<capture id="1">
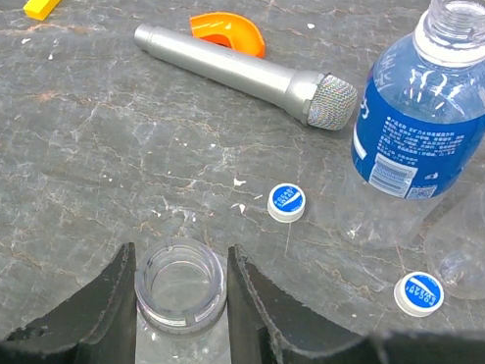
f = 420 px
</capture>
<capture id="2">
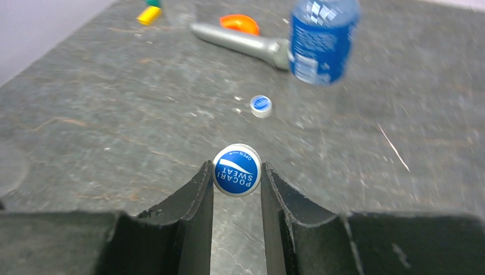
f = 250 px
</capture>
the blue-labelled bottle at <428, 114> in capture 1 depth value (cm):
20
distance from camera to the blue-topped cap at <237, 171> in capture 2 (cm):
13
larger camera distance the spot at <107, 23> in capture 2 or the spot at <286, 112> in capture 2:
spot at <107, 23> in capture 2
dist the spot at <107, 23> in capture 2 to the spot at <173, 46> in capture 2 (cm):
23
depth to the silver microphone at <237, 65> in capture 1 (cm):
40
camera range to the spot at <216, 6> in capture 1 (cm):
49
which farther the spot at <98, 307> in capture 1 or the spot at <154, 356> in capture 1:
spot at <154, 356> in capture 1
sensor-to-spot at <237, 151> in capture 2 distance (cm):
13
